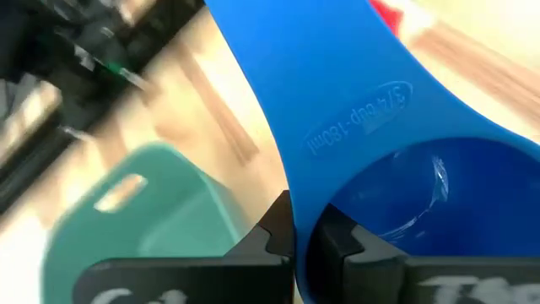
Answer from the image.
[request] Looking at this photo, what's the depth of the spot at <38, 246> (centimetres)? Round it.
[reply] 35cm
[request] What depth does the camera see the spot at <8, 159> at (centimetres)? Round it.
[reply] 42cm
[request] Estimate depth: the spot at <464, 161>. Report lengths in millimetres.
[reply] 103mm
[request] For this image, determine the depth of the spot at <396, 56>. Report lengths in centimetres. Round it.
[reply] 8cm
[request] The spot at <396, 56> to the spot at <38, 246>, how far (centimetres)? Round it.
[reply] 46cm
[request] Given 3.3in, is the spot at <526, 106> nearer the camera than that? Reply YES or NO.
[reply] NO
